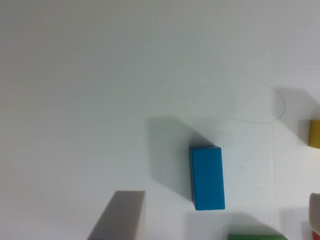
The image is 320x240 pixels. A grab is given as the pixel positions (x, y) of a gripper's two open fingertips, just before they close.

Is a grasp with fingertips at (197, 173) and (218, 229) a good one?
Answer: No

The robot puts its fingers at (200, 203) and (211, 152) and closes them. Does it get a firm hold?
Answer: No

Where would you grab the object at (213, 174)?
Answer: [[181, 176], [230, 174]]

